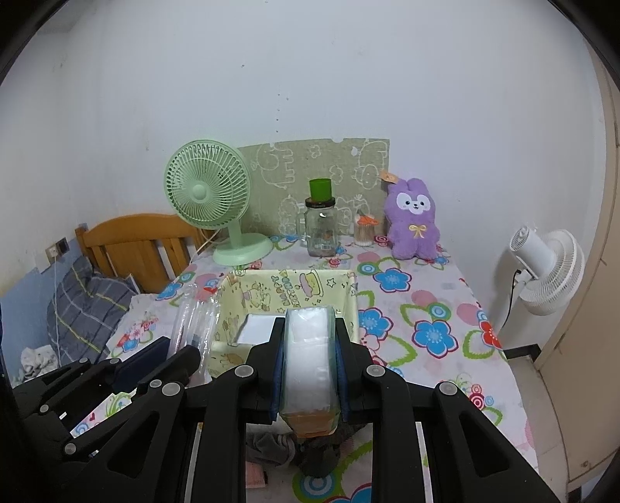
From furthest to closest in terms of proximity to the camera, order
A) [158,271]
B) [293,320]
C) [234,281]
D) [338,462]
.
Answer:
[158,271], [234,281], [338,462], [293,320]

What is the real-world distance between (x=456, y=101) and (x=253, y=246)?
0.709 metres

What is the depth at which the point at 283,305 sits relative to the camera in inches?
15.30

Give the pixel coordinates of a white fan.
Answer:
(550, 263)

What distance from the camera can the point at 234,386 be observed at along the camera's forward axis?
0.067 m

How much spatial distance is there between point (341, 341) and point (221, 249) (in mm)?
607

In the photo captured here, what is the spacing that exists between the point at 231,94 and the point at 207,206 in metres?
0.366

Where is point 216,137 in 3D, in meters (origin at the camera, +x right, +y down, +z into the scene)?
(-0.273, -0.380, 0.602)

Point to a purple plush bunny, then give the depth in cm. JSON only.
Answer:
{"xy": [414, 220], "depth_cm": 52.5}

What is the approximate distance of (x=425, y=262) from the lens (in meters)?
0.532

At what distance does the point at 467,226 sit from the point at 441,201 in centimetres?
13.0

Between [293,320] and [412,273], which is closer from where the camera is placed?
[293,320]

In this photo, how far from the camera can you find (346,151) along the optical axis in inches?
23.01

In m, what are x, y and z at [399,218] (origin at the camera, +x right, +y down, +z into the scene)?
(0.222, -0.114, 0.542)

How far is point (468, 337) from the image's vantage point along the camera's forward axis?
1.047 feet

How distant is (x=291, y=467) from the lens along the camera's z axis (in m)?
0.191

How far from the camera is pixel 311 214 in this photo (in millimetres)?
547

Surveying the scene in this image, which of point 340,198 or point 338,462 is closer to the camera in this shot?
point 338,462

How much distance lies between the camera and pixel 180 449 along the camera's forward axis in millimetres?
46

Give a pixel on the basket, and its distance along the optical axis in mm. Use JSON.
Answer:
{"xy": [286, 286], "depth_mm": 371}
